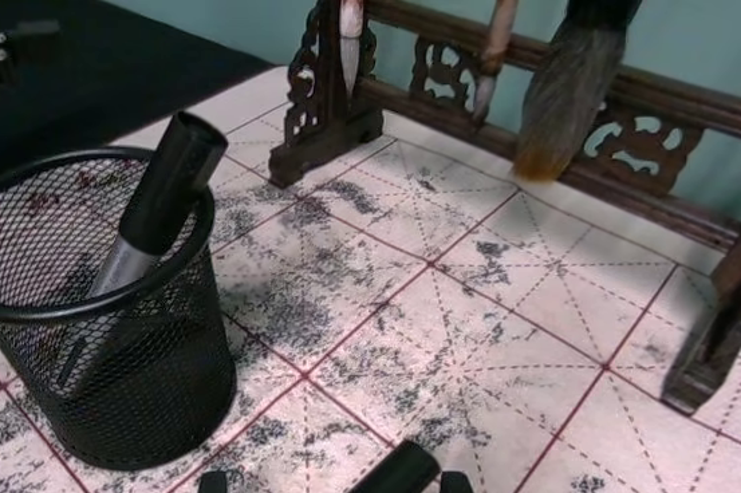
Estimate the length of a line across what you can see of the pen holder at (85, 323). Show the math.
True span: about 12.8 cm
Opposite edges: (18, 169), (220, 423)
Apparent span = sqrt((220 - 18)^2 + (423 - 169)^2) = 325 px
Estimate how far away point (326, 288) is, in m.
0.284
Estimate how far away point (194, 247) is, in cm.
16.2
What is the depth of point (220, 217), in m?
0.328
